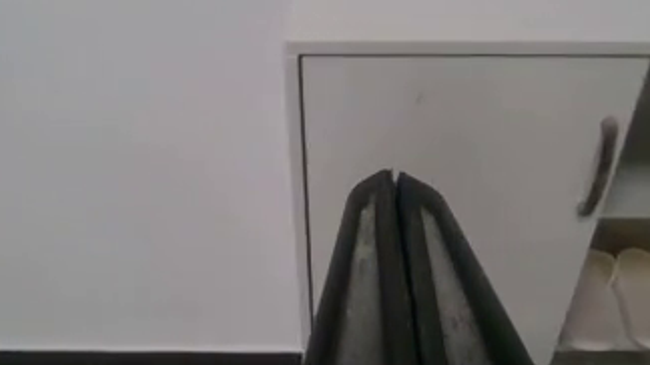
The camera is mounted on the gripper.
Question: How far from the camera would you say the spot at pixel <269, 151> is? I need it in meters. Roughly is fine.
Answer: approximately 0.88 m

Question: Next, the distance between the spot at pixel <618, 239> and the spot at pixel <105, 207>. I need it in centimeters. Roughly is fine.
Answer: approximately 73 cm

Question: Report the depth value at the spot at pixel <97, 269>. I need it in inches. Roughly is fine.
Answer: approximately 41 in

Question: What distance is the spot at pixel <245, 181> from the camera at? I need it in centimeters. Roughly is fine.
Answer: approximately 92 cm

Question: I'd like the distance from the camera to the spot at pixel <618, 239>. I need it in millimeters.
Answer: approximately 913 mm

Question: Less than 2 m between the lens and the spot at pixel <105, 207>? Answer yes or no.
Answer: yes

